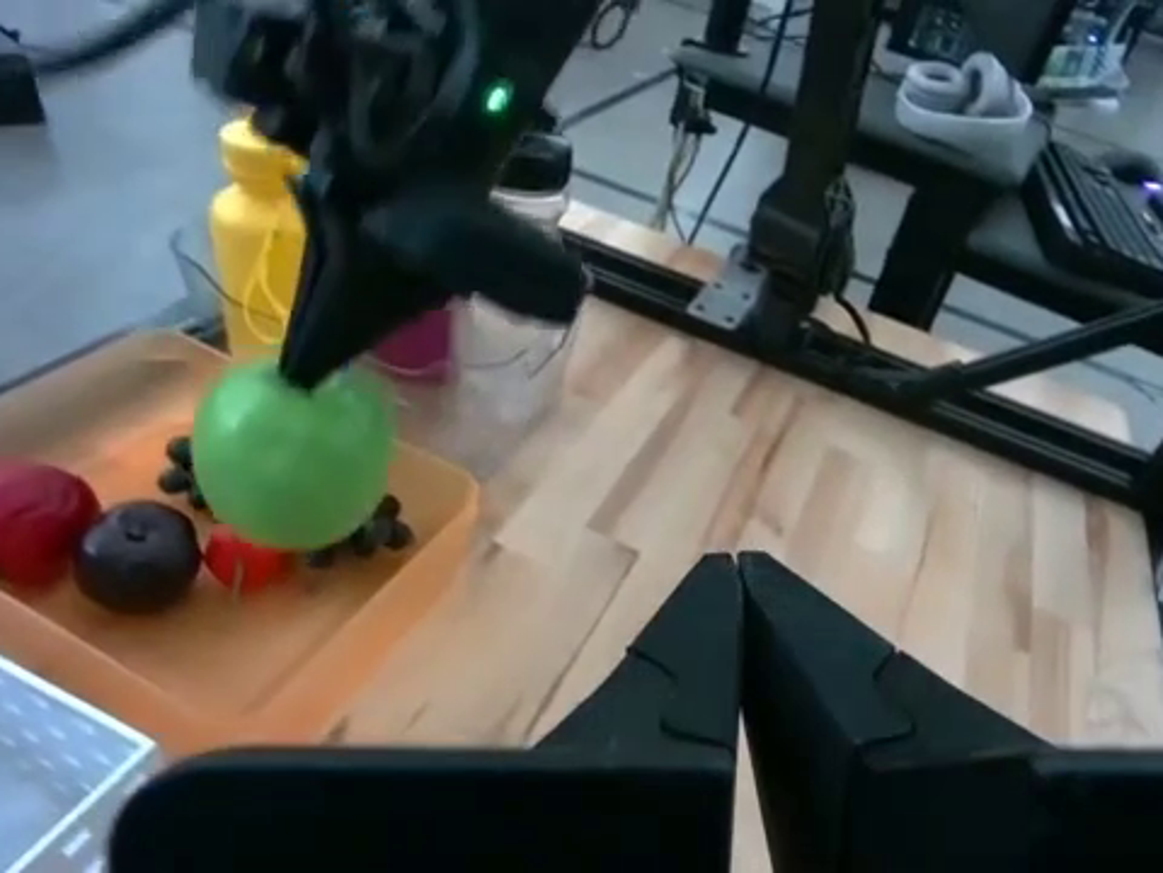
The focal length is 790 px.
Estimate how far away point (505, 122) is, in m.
0.288
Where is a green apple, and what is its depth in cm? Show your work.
Location: (296, 447)
Endpoints: (281, 545), (299, 389)
Apparent size = √((299 - 281)² + (545 - 389)²) = 157 px
Physical size ≈ 6.4 cm
Depth = focal length × physical size / apparent size = 790 × 6.4 / 157 = 32.2 cm
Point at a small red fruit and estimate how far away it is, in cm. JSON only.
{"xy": [10, 517], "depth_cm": 38.3}
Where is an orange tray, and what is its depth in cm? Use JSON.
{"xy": [219, 675], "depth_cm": 40.0}
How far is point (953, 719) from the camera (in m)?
0.062
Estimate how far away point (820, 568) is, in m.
0.551
